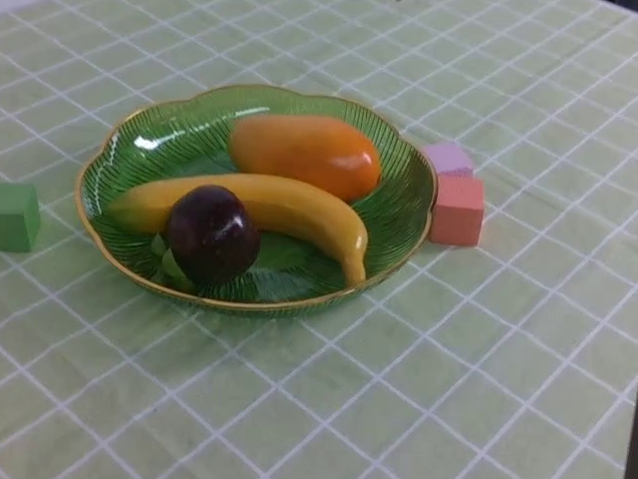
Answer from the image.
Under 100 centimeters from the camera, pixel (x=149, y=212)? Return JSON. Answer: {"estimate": true}
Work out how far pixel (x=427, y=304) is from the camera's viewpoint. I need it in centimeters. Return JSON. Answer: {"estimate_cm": 62.5}
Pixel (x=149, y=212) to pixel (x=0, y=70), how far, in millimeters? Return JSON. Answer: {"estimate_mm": 306}
